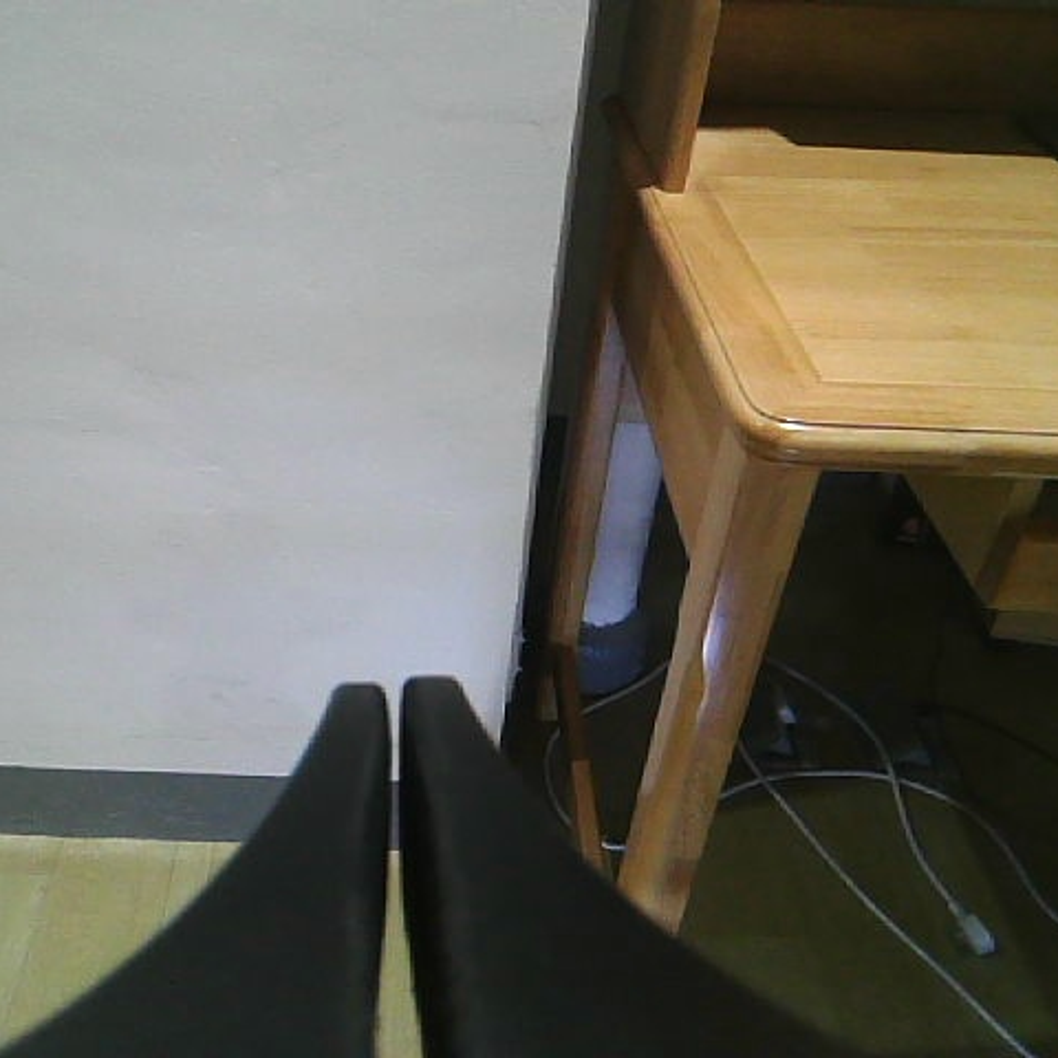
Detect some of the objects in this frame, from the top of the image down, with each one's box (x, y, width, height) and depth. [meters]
- white pipe: [582, 421, 79, 205]; 1.250 m
- black object: [577, 606, 75, 91]; 1.358 m
- white cable: [767, 659, 227, 295]; 1.123 m

